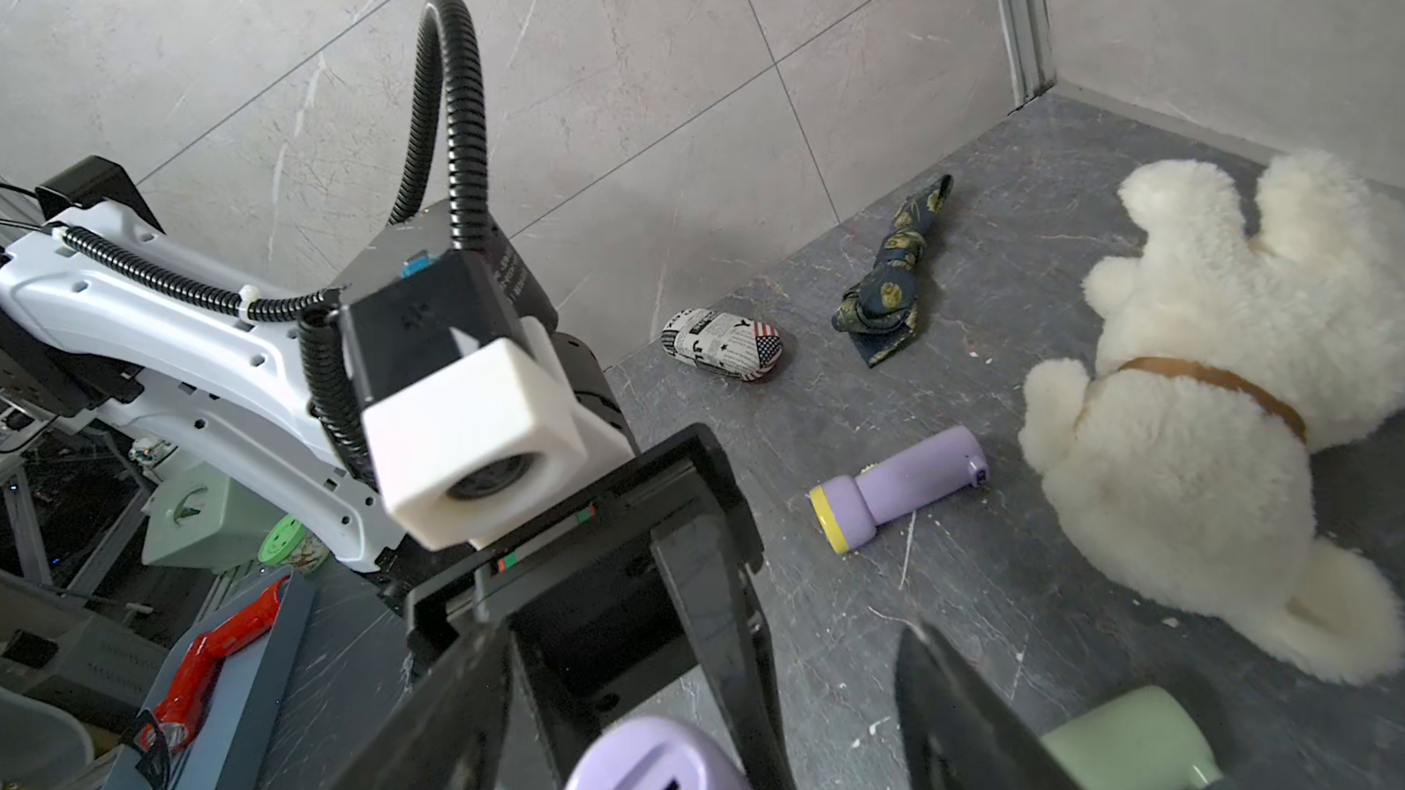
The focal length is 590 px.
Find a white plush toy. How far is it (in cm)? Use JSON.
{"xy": [1273, 340], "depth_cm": 29.5}
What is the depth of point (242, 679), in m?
0.63
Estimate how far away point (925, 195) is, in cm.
60.8
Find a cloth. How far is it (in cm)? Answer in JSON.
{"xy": [878, 318], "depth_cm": 54.1}
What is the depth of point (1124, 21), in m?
0.58
